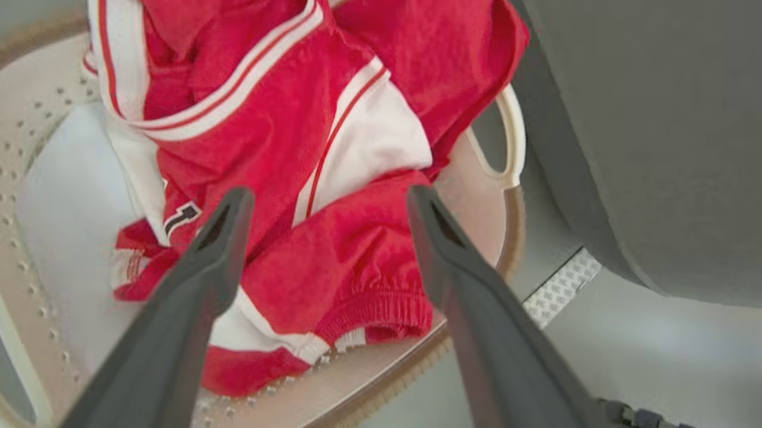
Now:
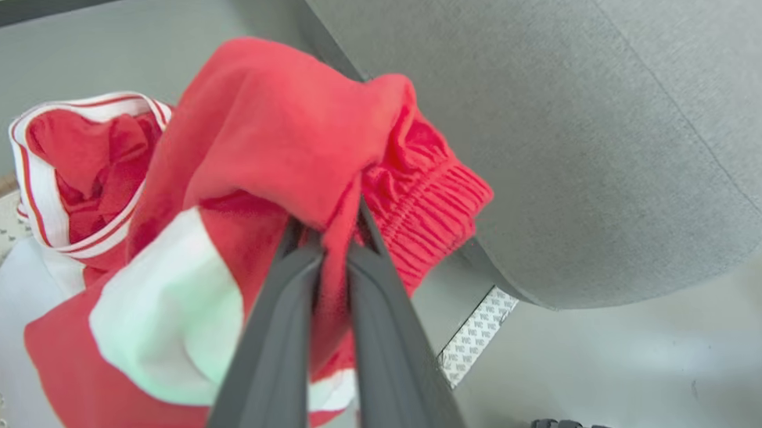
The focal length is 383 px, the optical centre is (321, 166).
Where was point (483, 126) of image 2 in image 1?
[685, 63]
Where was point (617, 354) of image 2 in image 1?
[677, 343]
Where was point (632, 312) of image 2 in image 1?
[701, 302]
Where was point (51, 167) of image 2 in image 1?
[138, 4]
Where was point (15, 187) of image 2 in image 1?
[83, 29]
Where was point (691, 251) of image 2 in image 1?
out of view
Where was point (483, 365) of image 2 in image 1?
[556, 329]
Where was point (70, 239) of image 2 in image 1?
[147, 113]
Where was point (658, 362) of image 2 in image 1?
[711, 356]
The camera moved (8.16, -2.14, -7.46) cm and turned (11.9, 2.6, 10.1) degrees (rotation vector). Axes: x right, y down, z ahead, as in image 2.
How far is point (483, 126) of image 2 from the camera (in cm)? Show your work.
Same point in image 1: (685, 63)
Lens distortion: too large to triangulate
Depth ≈ 35.9 cm
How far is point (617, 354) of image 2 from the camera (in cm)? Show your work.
Same point in image 1: (677, 343)
Lens distortion: too large to triangulate
Depth ≈ 56.8 cm
